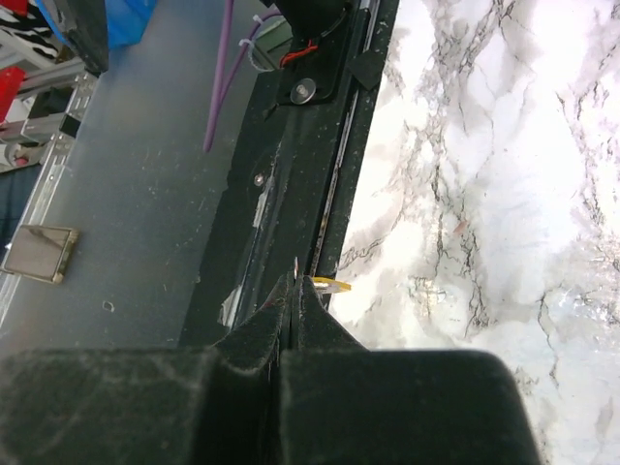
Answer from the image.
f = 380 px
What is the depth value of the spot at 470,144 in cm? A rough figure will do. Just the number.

29

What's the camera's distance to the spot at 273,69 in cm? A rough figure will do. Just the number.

43

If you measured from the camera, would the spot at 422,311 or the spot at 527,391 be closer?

spot at 527,391

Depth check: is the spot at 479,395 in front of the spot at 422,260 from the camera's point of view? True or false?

True.

